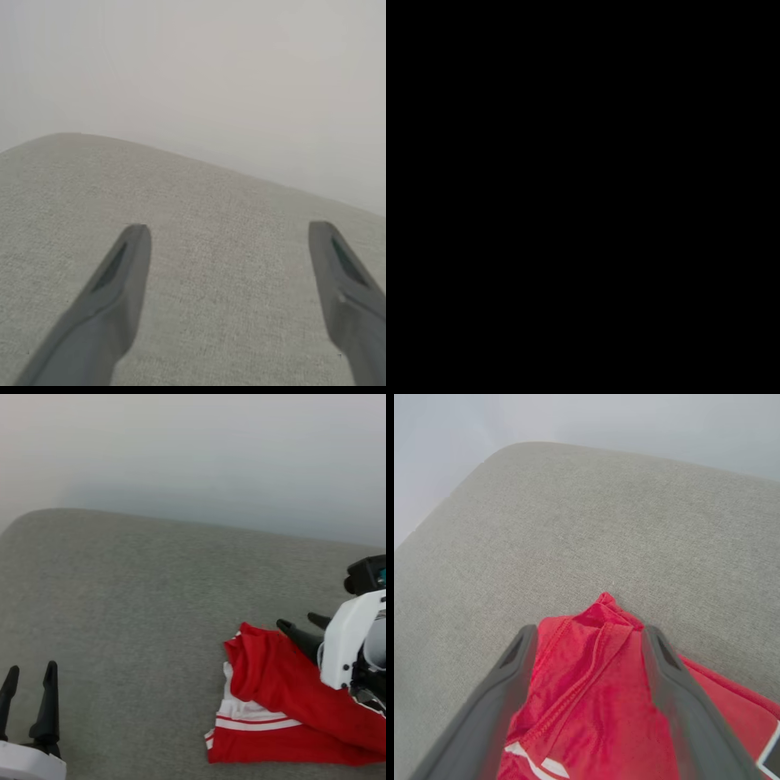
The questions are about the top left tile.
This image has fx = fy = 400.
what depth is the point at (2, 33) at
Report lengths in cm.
67.4 centimetres
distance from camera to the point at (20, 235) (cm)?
32.4 centimetres
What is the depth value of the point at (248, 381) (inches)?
9.5 inches
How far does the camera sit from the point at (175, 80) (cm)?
63.3 centimetres
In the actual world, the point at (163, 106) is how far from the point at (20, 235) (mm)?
389 millimetres
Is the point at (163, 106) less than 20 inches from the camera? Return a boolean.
false
